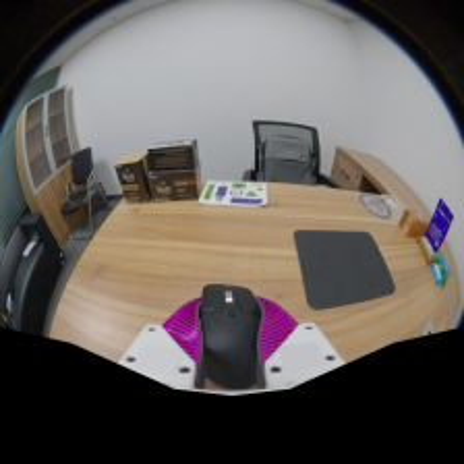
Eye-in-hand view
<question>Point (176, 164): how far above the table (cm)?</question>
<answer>11.7 centimetres.</answer>
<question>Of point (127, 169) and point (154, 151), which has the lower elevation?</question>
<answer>Point (127, 169).</answer>
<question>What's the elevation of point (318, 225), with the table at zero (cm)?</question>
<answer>0.0 centimetres.</answer>
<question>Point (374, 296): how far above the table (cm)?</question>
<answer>0.0 centimetres.</answer>
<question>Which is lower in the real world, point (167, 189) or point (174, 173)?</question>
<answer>Point (167, 189).</answer>
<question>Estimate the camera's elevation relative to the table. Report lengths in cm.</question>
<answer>29.2 centimetres.</answer>
